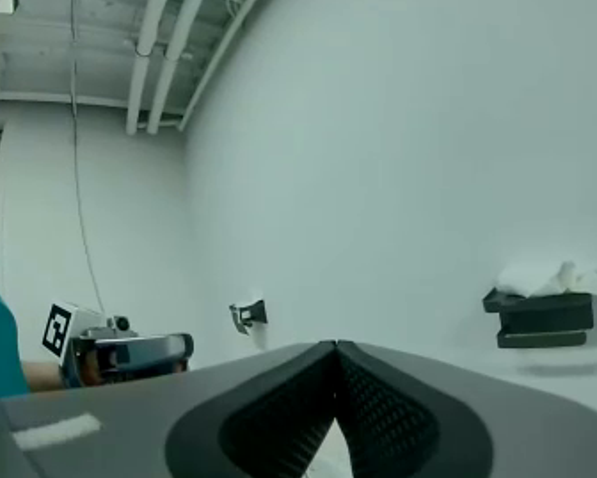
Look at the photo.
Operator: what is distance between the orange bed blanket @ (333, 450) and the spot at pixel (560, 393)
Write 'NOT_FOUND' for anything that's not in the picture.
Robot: NOT_FOUND
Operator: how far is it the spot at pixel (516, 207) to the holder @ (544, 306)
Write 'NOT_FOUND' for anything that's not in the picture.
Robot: 18.6 cm
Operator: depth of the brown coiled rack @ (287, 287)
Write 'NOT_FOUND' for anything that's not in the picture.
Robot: NOT_FOUND
